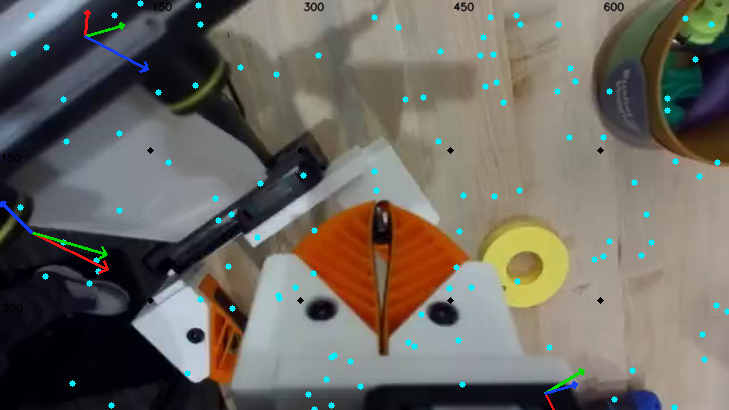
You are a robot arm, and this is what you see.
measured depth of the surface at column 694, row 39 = 318mm
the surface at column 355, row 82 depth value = 375mm
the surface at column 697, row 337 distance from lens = 462mm
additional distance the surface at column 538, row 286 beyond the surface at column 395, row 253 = 251mm
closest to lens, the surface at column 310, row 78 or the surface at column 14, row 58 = The surface at column 14, row 58
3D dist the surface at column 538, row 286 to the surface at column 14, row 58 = 431mm
